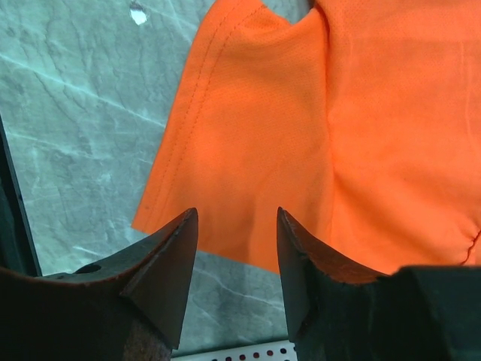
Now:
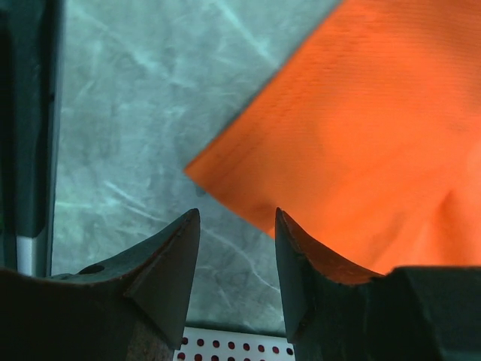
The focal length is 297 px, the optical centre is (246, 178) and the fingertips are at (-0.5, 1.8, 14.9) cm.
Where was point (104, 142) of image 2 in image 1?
[62, 217]
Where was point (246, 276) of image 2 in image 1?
[219, 292]
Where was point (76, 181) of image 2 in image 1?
[52, 253]
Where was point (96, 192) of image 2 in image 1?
[70, 257]
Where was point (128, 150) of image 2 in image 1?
[81, 217]
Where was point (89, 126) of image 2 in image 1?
[48, 208]
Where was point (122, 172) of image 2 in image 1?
[83, 235]
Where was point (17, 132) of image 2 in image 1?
out of view
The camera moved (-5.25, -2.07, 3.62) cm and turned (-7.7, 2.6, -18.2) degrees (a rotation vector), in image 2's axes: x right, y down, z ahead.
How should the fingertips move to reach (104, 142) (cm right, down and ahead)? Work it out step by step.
In image 1: (62, 217)
Lens distortion: small
Without the rotation = (62, 217) rotated by (7.7, -2.6, 18.2) degrees = (45, 115)
Parallax in x = 45 − 104 = -59 px
Pixels from centre = 45 − 246 = -201 px
Depth = (focal length × move right − pixels from centre × move ahead) / parallax = (297 × (-5.25) − (-201) × 3.62) / (-59) = (-1559.25 − (-727.62)) / (-59) = -831.63 / (-59) = 14.1 cm
Right of the camera = (x − centre x) × depth / focal length = (104 − 246) × 14.1 / 297 = -6.7 cm
Down from the camera = (y − centre y) × depth / focal length = (142 − 178) × 14.1 / 297 = -1.7 cm
Offset = (right, down, depth) − fingertips = (-6.7, -1.7, 14.1) − (-0.5, 1.8, 14.9) = (-6.2, -3.5, -0.8) cm
Between the fingers? no
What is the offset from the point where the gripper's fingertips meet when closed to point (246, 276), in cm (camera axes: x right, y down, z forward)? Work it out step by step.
In image 1: (219, 292)
Lens distortion: small
Without the rotation = (219, 292) rotated by (7.7, -2.6, 18.2) degrees = (180, 234)
Parallax in x = 180 − 246 = -66 px
Pixels from centre = 180 − 246 = -66 px
Depth = (focal length × move right − pixels from centre × move ahead) / parallax = (297 × (-5.25) − (-66) × 3.62) / (-66) = (-1559.25 − (-238.92)) / (-66) = -1320.33 / (-66) = 20.0 cm
Right of the camera = (x − centre x) × depth / focal length = (246 − 246) × 20.0 / 297 = 0.0 cm
Down from the camera = (y − centre y) × depth / focal length = (276 − 178) × 20.0 / 297 = 6.6 cm
Offset = (right, down, depth) − fingertips = (0.0, 6.6, 20.0) − (-0.5, 1.8, 14.9) = (0.5, 4.8, 5.1) cm
Between the fingers? no
